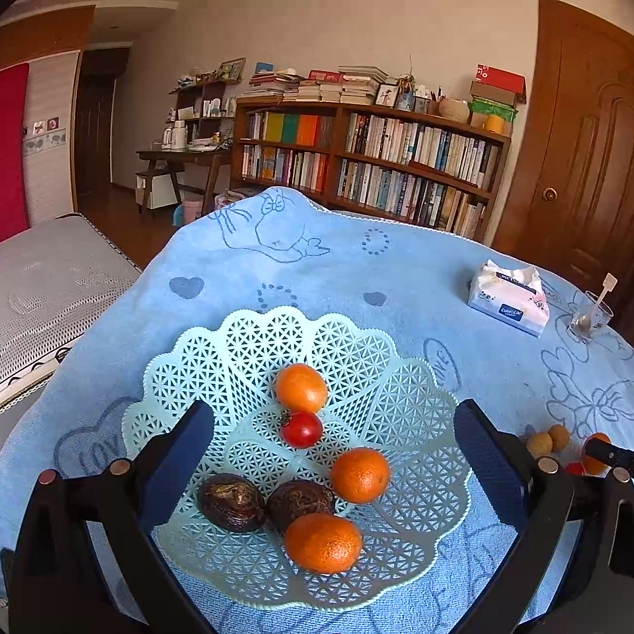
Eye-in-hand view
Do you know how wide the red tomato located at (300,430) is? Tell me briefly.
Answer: Width-wise, the red tomato located at (300,430) comes in at 28mm.
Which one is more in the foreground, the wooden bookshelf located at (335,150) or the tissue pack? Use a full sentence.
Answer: The nearer to the camera, of the wooden bookshelf located at (335,150) and the tissue pack, is the tissue pack.
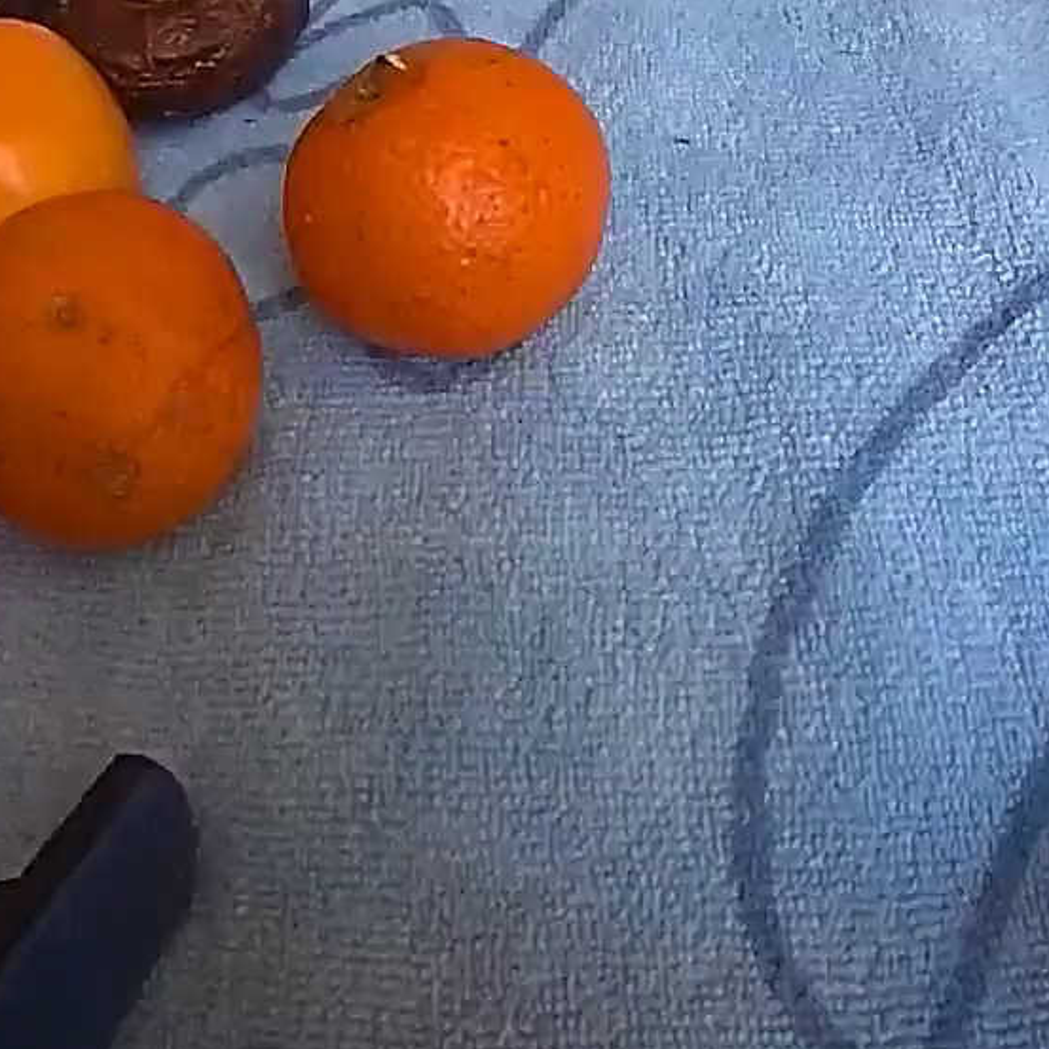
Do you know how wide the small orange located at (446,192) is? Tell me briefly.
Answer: Width-wise, the small orange located at (446,192) comes in at 37mm.
